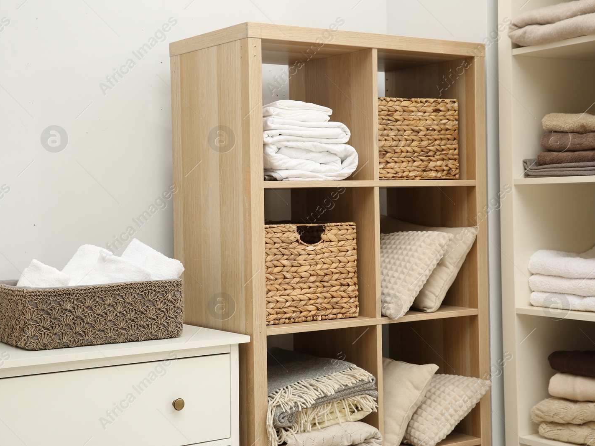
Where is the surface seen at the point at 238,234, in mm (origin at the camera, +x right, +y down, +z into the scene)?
(-149, 30, 1696)

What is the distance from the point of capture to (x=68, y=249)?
1.91 meters

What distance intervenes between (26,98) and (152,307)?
718 mm

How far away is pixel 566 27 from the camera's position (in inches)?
68.9

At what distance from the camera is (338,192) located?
1.95 metres

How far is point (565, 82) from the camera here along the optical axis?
6.65 feet

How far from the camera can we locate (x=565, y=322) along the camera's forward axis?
2066 mm

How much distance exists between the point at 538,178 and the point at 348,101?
1.89 ft

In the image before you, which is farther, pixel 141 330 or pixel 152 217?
pixel 152 217

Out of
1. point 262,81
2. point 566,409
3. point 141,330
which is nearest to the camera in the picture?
point 141,330

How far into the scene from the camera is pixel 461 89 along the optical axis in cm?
203

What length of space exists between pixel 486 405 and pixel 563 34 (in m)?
1.08

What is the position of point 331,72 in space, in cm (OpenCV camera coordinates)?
(10, -44, 197)

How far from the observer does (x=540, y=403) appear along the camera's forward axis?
6.31ft

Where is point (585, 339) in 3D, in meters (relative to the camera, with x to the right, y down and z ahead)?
(0.93, 0.38, 2.15)

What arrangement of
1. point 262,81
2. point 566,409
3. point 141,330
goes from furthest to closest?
1. point 262,81
2. point 566,409
3. point 141,330

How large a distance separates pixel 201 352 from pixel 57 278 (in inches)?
14.6

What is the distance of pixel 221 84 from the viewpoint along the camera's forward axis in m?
1.74

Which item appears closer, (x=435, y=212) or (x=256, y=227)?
(x=256, y=227)

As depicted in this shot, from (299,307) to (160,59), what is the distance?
0.88m

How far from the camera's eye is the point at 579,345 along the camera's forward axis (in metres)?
2.13

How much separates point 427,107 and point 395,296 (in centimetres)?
56
